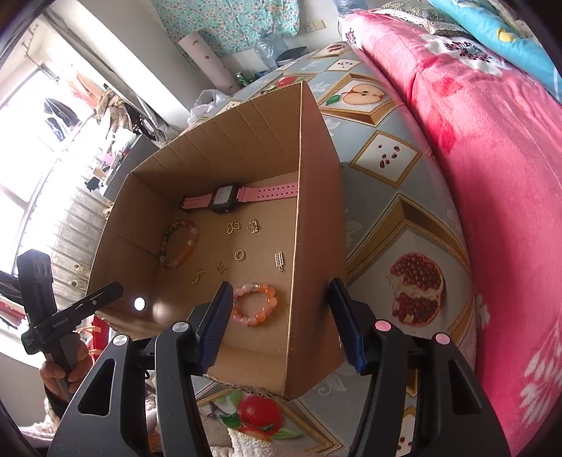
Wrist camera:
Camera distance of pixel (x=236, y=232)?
0.266 metres
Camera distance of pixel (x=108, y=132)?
1.369 metres
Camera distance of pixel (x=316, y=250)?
0.115 metres
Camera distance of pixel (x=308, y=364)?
0.091 metres
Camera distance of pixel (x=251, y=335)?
0.200 metres
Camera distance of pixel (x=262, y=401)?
0.165 metres
